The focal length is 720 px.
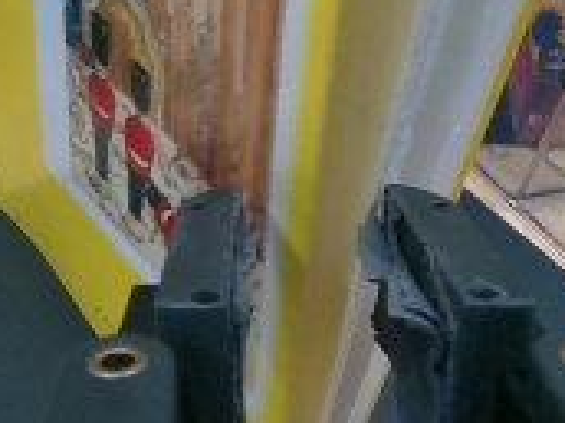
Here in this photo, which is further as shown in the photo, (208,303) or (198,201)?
(198,201)

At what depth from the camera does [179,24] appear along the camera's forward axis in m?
0.12

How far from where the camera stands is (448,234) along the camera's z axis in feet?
0.28

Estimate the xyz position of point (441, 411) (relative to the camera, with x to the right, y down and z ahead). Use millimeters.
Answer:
(17, 22, 78)

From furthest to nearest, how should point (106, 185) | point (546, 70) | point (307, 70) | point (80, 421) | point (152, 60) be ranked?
1. point (546, 70)
2. point (106, 185)
3. point (152, 60)
4. point (307, 70)
5. point (80, 421)

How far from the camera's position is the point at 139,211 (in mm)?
166

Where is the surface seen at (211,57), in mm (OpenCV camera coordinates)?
(-11, -24, 111)

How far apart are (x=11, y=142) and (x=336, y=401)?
0.13 m

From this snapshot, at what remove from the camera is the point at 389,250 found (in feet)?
0.31

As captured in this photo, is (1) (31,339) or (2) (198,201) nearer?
(2) (198,201)

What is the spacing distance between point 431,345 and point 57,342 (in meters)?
0.14

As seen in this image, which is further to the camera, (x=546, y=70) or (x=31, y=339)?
(x=546, y=70)

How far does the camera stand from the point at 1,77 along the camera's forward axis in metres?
0.21

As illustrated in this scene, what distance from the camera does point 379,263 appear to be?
9.2 centimetres

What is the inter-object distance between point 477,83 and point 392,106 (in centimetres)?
1.5

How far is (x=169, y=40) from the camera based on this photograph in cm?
12.6

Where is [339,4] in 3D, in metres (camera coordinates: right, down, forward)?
(0.008, -0.029, 0.100)

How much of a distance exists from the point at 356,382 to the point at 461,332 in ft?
0.29

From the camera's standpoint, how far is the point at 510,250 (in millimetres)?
261

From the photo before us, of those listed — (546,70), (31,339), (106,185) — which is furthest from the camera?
(546,70)

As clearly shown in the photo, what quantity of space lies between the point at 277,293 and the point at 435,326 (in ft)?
0.13

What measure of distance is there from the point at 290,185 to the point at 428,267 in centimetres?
2.4

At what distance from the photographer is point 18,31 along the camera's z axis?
0.624ft
